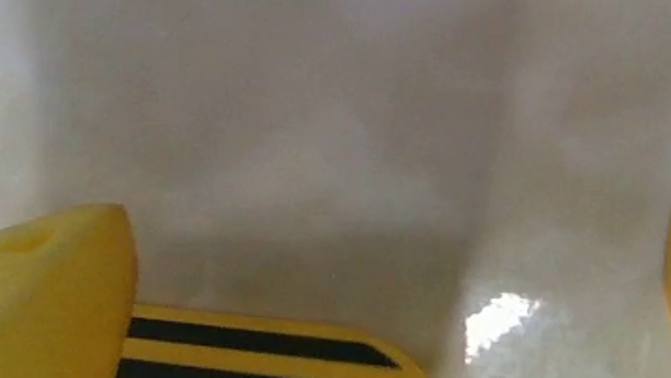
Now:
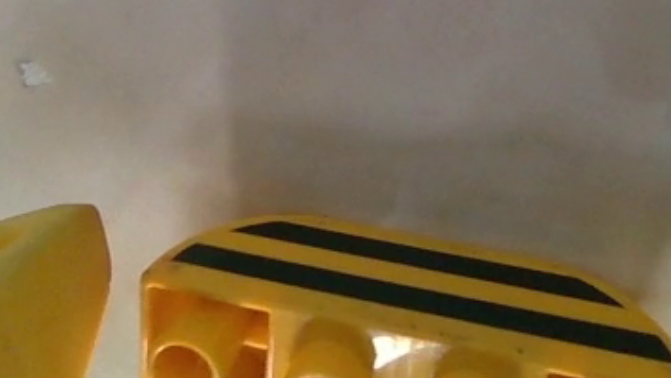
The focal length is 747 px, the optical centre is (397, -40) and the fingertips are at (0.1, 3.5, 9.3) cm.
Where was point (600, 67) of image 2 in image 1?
[367, 143]
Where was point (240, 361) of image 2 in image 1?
out of view
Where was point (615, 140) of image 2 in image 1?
[389, 210]
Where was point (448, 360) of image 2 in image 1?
out of view
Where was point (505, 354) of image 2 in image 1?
out of view
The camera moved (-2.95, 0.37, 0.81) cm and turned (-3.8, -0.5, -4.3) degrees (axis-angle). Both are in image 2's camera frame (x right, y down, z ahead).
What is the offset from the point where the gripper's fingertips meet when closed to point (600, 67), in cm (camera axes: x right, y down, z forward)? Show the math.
Match in image 1: (367, 143)
Lens distortion: small
Corrected for the turn = (367, 143) rotated by (3.8, 0.5, 4.3) degrees = (362, 89)
Parallax in x = 362 − 600 = -238 px
Pixels from centre = 362 − 397 = -35 px
Depth = (focal length × move right − pixels from centre × move ahead) / parallax = (747 × (-2.95) − (-35) × 0.81) / (-238) = (-2203.65 − (-28.35)) / (-238) = -2175.3 / (-238) = 9.1 cm
Right of the camera = (x − centre x) × depth / focal length = (600 − 397) × 9.1 / 747 = 2.5 cm
Down from the camera = (y − centre y) × depth / focal length = (67 − (-40)) × 9.1 / 747 = 1.3 cm
From the fingertips = (right, down, depth) − fingertips = (2.5, 1.3, 9.1) − (0.1, 3.5, 9.3) = (2.4, -2.2, -0.2) cm
Between the fingers? no
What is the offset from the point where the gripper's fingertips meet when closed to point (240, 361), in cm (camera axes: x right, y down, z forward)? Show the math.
Match in image 1: out of view, so can't triangulate
Depth ≈ 8.7 cm
Right of the camera = (x − centre x) × depth / focal length = (240 − 397) × 8.7 / 747 = -1.8 cm
Down from the camera = (y − centre y) × depth / focal length = (361 − (-40)) × 8.7 / 747 = 4.7 cm
From the fingertips = (right, down, depth) − fingertips = (-1.8, 4.7, 8.7) − (0.1, 3.5, 9.3) = (-1.9, 1.2, -0.6) cm
Between the fingers? yes
